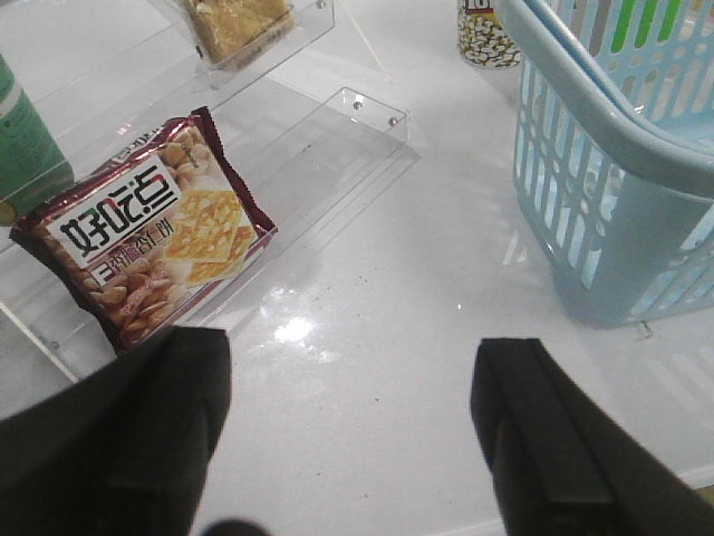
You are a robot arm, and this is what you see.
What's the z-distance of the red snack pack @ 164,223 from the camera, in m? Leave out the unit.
0.371
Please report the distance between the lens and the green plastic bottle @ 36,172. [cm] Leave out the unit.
34.4
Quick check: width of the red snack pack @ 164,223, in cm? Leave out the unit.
13.8
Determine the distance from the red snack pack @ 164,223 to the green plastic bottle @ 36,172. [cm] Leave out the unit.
8.1
